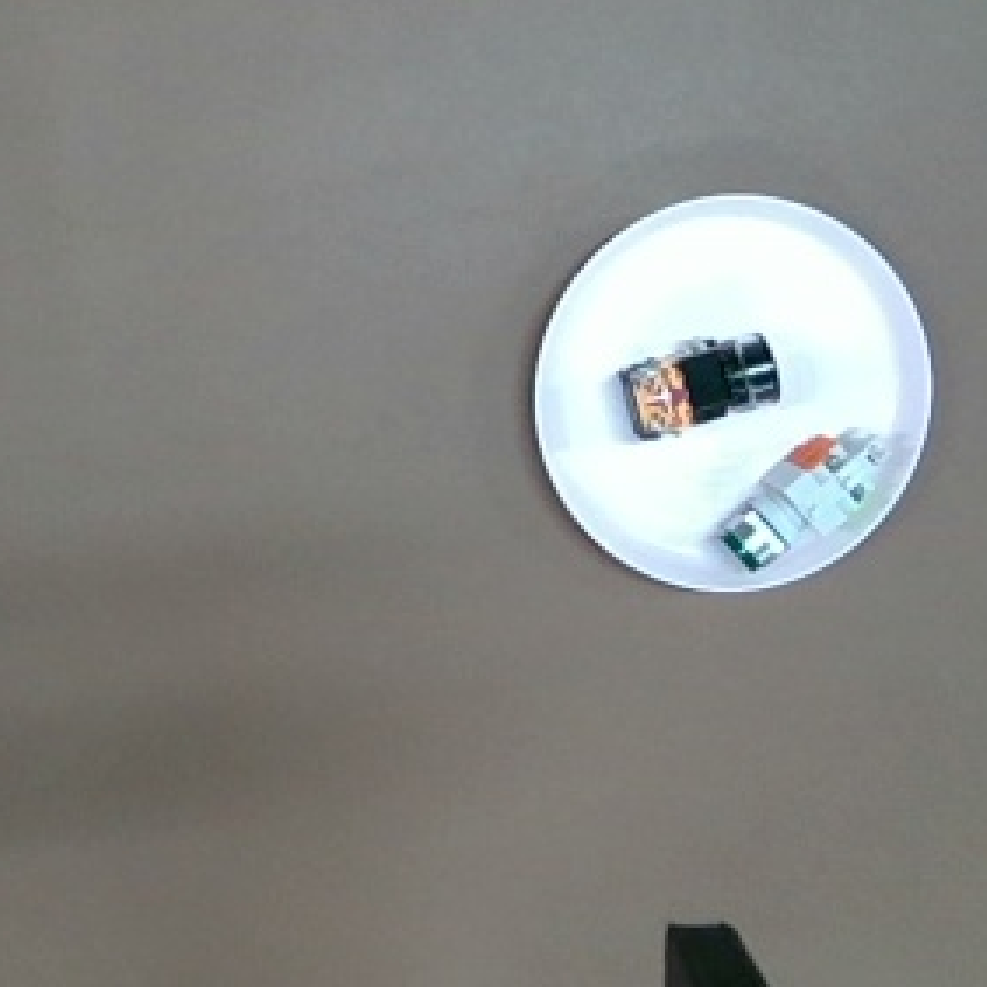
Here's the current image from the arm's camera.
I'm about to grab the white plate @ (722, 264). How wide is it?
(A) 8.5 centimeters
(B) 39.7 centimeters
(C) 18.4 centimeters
(C)

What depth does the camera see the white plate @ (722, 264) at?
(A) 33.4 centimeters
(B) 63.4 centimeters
(B)

